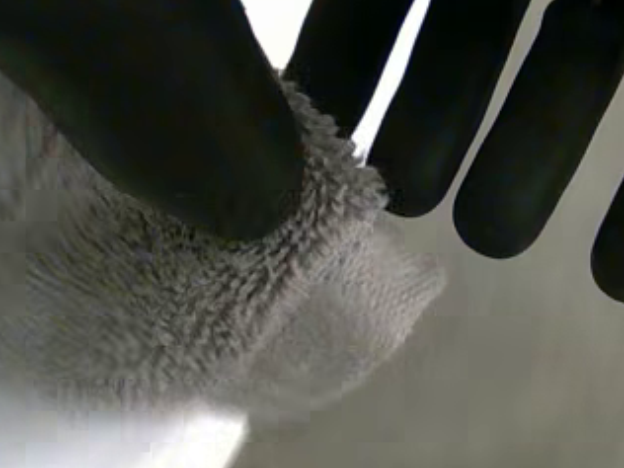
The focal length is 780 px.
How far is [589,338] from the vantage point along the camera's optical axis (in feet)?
2.652

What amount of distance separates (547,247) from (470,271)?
89 mm

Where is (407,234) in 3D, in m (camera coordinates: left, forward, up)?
(-0.103, 0.821, 0.000)

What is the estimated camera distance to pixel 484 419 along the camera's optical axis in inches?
36.56

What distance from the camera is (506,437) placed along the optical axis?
3.058 ft

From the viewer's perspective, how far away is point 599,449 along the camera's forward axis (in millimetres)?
889

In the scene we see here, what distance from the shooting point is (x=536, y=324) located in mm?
824

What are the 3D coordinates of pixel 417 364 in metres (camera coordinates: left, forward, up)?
(-0.127, 0.917, -0.156)

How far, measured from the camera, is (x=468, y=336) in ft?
2.842

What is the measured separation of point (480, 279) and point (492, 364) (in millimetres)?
120

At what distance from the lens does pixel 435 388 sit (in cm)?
92.8

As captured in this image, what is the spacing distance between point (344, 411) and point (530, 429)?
0.243 metres

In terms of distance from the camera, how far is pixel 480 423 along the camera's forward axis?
3.070ft

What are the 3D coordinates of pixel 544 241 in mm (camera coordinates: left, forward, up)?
(-234, 764, -8)

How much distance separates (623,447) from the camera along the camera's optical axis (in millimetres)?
874
